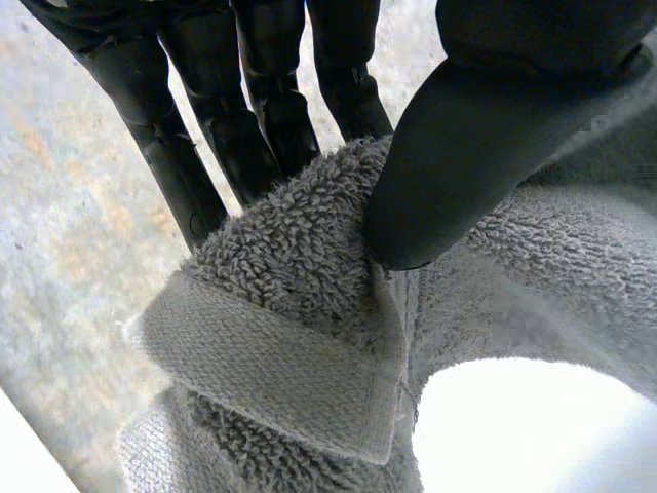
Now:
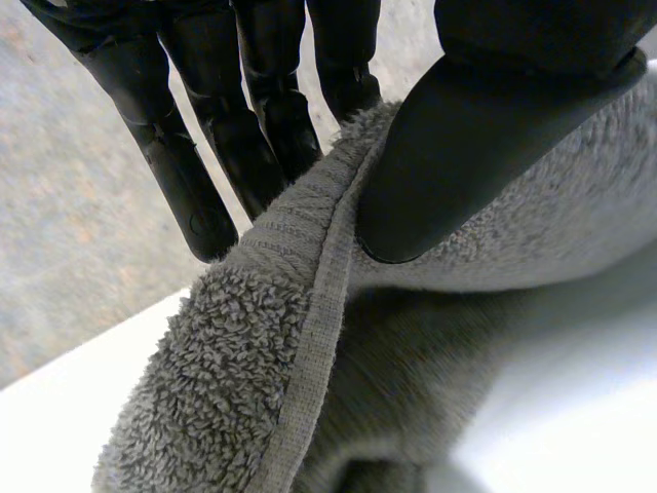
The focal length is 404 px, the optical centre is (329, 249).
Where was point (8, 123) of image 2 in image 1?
[157, 289]
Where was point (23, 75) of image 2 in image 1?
[168, 249]
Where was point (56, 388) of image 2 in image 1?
out of view
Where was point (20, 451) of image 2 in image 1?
out of view
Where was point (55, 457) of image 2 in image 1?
out of view
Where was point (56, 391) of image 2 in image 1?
out of view
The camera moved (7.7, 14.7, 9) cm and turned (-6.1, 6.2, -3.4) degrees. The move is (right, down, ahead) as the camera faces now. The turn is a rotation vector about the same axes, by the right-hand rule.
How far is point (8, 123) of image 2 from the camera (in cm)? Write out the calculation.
In image 1: (157, 289)
Lens distortion: small
Corrected for the turn = (157, 289) rotated by (6.1, -6.2, 3.4) degrees = (102, 235)
Disparity in y = 235 - 123 = 112 px
Pixels from centre = 235 - 249 = -14 px
Depth = (focal length * move down - pixels from centre * move ahead) / disparity = (404 * 14.7 - (-14) * 9) / 112 = (5938.8 - (-126)) / 112 = 6064.8 / 112 = 54.1 cm
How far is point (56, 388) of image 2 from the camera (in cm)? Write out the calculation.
In image 1: out of view, so can't triangulate
Depth by eye ≈ 47.1 cm
